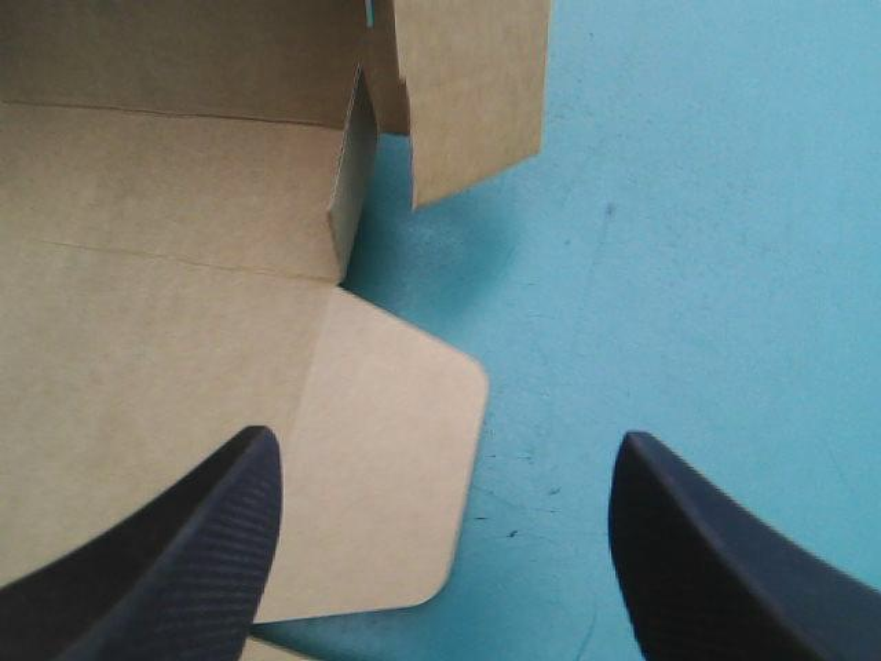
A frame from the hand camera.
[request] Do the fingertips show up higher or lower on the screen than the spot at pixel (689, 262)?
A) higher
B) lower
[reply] B
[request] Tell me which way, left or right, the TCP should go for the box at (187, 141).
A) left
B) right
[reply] A
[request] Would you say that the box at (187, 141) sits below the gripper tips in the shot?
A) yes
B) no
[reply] B
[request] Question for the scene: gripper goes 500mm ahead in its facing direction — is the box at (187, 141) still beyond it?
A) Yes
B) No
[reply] B
